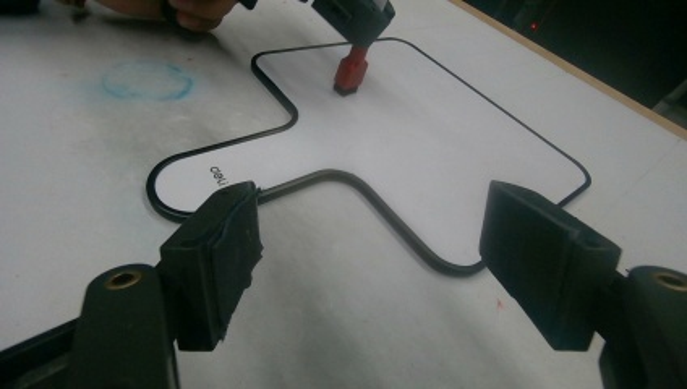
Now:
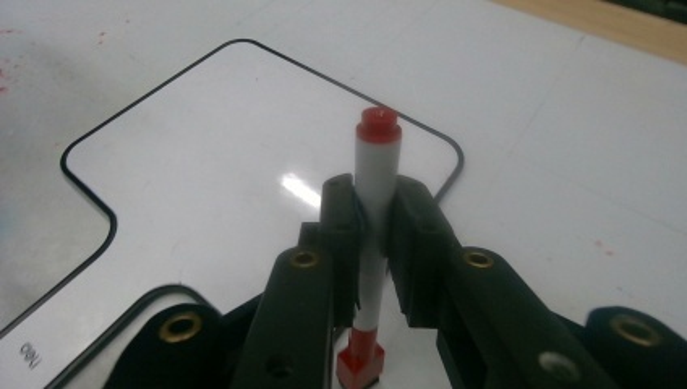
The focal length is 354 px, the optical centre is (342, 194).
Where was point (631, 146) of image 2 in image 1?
out of view
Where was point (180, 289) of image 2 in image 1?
[353, 178]
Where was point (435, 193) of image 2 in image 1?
[568, 195]
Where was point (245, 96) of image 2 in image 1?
[406, 75]
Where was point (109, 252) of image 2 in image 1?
[288, 132]
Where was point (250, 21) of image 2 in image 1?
[407, 33]
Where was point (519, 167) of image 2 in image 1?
[636, 206]
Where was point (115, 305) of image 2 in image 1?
[294, 169]
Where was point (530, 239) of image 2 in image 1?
[651, 258]
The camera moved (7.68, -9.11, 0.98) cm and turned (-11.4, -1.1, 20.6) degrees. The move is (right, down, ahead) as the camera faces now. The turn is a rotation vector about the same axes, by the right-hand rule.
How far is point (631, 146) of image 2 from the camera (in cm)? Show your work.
Match in image 1: out of view, so can't triangulate
Estimated depth ≈ 21.8 cm
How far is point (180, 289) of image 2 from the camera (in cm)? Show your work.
Match in image 1: (353, 178)
Lens distortion: small
Corrected for the turn = (353, 178) rotated by (11.4, 1.1, -20.6) degrees = (341, 103)
Disparity in y = 103 - 289 = -186 px
Pixels from centre = 103 - 194 = -91 px
Depth = (focal length · move down - pixels from centre · move ahead) / disparity = (354 · (-9.11) - (-91) · 0.98) / (-186) = (-3224.94 - (-89.18)) / (-186) = -3135.76 / (-186) = 16.9 cm
